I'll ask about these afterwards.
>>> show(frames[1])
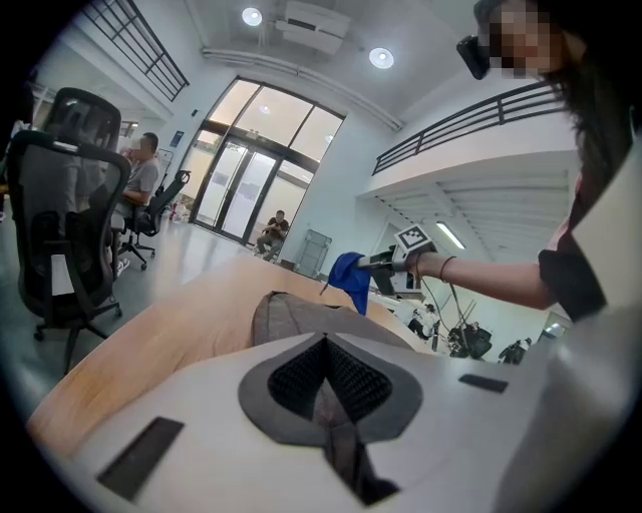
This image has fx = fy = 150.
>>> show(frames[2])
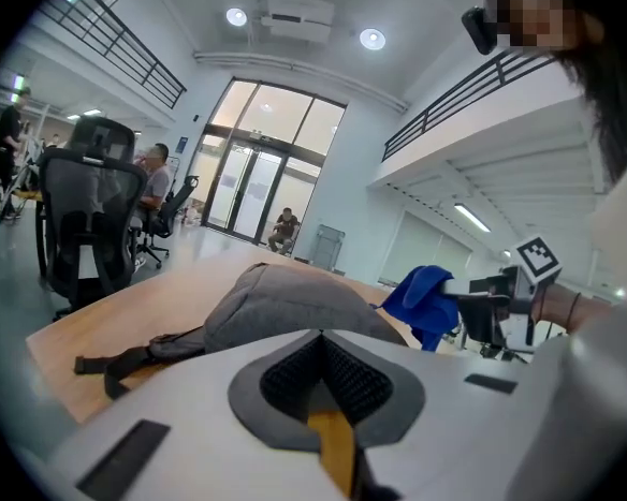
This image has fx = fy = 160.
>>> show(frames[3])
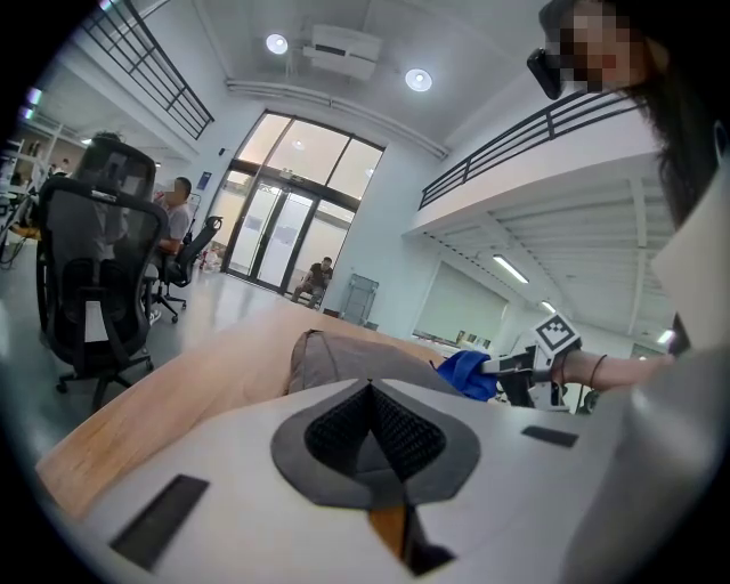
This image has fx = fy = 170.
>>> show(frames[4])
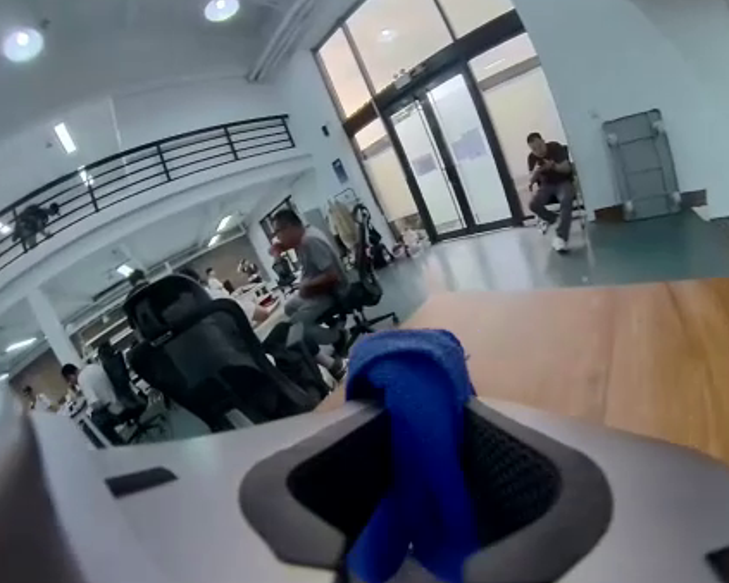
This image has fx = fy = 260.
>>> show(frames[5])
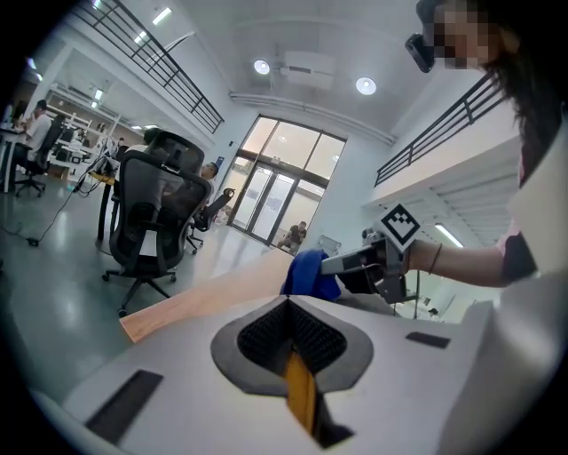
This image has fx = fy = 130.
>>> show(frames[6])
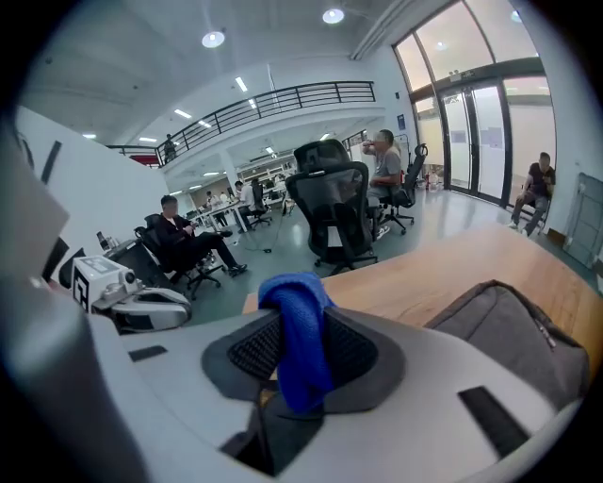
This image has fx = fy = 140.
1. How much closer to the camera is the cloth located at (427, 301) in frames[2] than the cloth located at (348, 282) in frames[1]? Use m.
0.19 m.
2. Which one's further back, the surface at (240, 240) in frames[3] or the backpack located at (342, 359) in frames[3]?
The surface at (240, 240) in frames[3].
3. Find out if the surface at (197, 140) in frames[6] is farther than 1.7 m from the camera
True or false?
True.
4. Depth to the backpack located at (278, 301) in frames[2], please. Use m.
0.21 m.
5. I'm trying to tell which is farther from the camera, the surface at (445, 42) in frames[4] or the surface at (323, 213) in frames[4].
The surface at (323, 213) in frames[4].
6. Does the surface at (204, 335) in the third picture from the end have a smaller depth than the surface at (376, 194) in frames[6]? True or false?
True.
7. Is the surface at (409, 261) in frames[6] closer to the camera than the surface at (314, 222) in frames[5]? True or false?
True.
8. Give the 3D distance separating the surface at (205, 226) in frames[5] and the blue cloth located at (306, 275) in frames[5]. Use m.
2.10 m.
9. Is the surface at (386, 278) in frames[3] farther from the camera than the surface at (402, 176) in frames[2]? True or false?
True.
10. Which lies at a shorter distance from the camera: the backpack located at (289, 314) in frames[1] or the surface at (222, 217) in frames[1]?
The backpack located at (289, 314) in frames[1].
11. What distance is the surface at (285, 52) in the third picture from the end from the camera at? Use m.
4.14 m.
